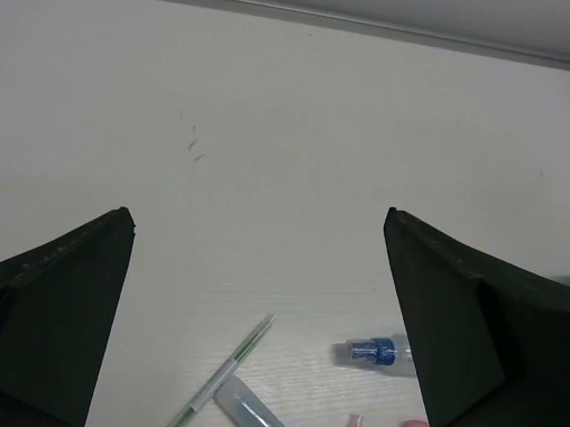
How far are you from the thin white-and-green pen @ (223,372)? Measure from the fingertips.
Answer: 0.260 metres
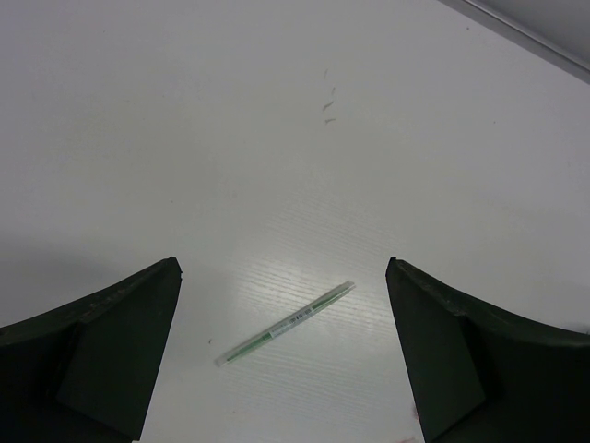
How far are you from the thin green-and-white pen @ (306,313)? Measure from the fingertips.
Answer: 0.221 metres
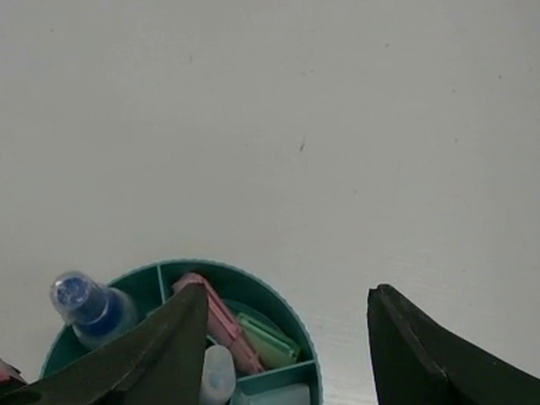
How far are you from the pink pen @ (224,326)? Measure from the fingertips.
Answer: 0.177 metres
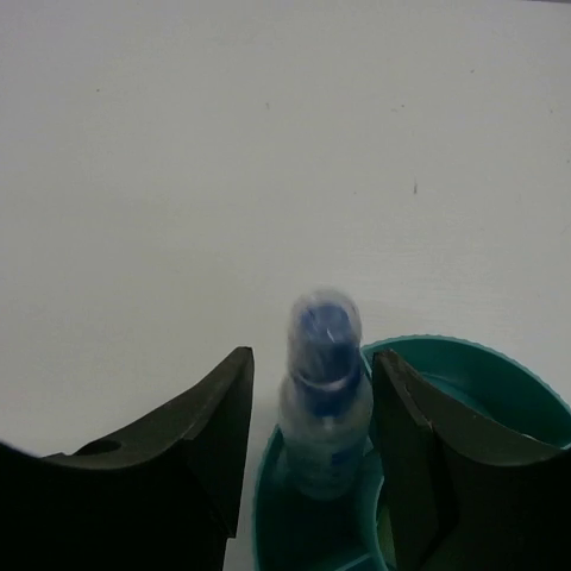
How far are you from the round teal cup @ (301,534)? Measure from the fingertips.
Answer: 0.110 metres
